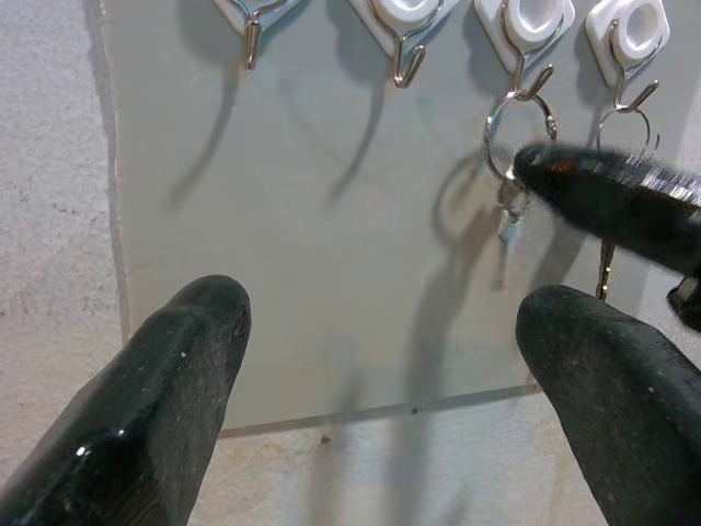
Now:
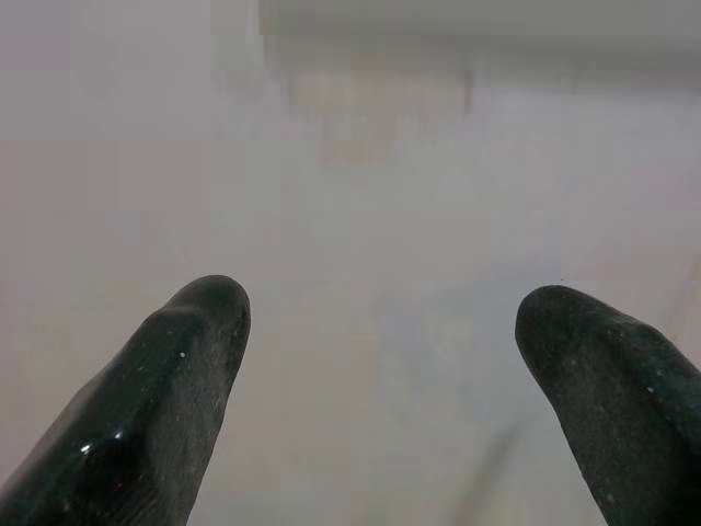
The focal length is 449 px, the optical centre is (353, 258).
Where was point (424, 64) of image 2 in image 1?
[290, 421]
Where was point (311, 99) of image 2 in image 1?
hidden
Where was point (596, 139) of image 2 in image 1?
[442, 441]
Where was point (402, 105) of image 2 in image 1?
[276, 450]
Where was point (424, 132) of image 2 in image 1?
[298, 464]
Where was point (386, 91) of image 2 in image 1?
[261, 443]
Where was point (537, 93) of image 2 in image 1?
[387, 422]
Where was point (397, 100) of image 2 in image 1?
[271, 447]
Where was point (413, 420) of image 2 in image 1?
out of view
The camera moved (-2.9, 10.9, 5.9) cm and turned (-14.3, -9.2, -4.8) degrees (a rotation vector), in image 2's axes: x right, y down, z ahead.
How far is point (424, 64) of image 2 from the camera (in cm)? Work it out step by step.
Match in image 1: (290, 421)
Lens distortion: small
Without the rotation = (290, 421) rotated by (14.3, 9.2, 4.8) degrees = (356, 299)
Shift in y = 299 - 64 = 235 px
Pixels from centre = 299 - 258 = 41 px
Depth = (focal length * move down - pixels from centre * move ahead) / shift = (449 * 10.9 - 41 * 5.9) / 235 = (4894.1 - 241.9) / 235 = 4652.2 / 235 = 19.8 cm
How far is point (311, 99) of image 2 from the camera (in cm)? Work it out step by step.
Match in image 1: hidden, so can't triangulate
Depth ≈ 20.0 cm
